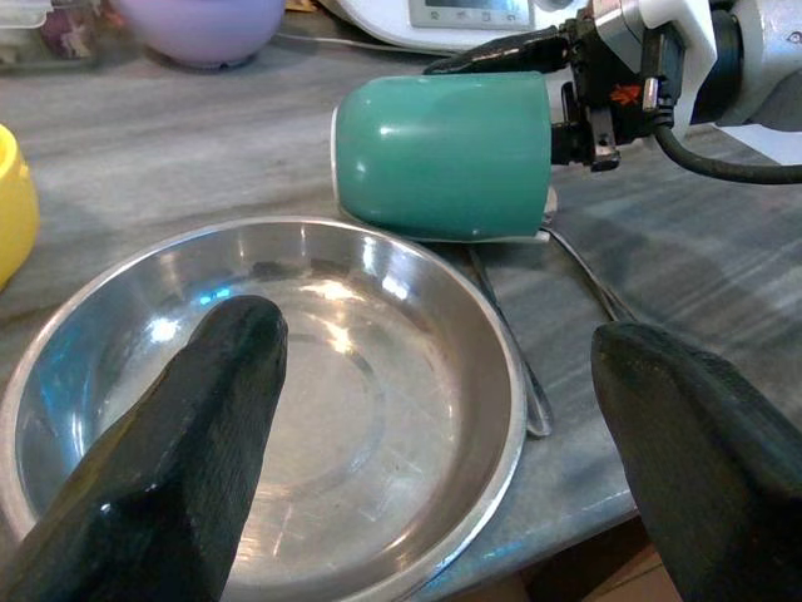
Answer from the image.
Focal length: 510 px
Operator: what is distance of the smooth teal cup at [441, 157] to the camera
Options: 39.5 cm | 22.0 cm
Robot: 22.0 cm
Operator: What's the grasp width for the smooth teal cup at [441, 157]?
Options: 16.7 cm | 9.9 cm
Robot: 9.9 cm
